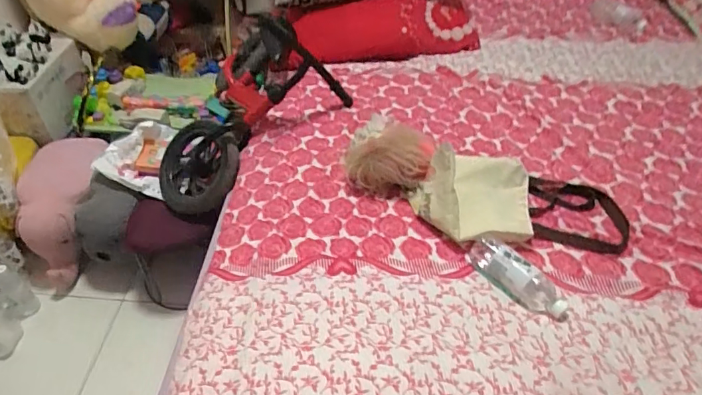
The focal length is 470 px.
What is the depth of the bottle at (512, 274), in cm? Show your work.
Opposite edges: (473, 243), (568, 316)
Physical span: about 21.0 cm
Apparent span = sqrt((568 - 473)^2 + (316 - 243)^2) = 120 px
Depth = focal length * physical span / apparent span = 470 * 21.0 / 120 = 82.2 cm
